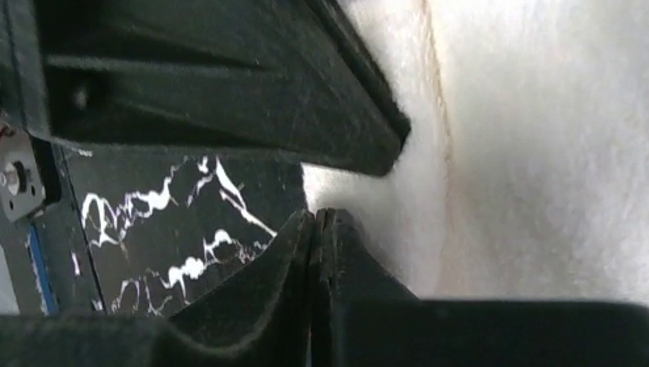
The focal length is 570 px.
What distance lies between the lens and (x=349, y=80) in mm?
124

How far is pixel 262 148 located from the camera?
13.6 cm

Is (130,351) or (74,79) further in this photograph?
(74,79)

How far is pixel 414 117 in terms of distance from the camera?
131 millimetres

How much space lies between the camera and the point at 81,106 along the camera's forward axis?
0.13 metres

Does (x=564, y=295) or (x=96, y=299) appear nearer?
(x=564, y=295)

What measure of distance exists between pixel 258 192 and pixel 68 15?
100 mm

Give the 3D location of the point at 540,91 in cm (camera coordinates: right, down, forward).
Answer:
(4.3, -1.8, 11.0)

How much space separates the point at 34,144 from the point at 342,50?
0.848 feet

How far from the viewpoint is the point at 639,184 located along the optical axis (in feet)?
0.33

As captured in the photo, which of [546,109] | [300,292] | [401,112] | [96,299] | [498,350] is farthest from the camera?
[96,299]

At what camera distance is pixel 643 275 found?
0.10 m

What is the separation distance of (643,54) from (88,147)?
0.373 feet

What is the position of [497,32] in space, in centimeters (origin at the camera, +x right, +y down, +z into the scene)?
(3.6, -3.1, 11.4)

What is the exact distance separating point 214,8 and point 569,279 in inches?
3.53

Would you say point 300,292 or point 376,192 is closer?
point 300,292

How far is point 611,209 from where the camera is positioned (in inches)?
4.14

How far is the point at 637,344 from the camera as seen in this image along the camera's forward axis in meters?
0.03

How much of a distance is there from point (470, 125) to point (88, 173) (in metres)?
0.22

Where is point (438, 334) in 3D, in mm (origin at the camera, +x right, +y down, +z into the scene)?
(7, 9, 33)

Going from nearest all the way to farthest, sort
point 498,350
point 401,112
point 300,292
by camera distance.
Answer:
point 498,350 < point 300,292 < point 401,112

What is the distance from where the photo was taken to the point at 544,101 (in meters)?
0.11
